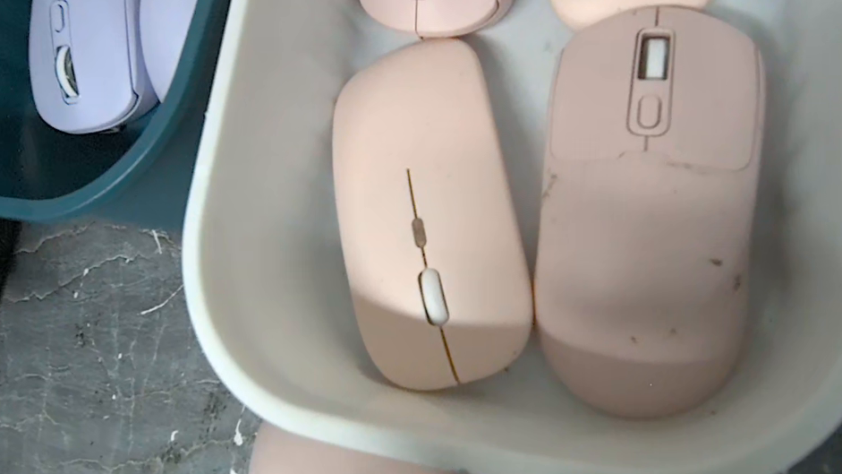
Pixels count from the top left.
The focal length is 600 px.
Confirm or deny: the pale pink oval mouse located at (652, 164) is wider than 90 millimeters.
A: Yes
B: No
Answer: B
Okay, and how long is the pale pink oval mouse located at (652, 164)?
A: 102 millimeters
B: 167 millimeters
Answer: A
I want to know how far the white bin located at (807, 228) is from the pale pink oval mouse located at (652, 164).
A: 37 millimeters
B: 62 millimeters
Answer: A
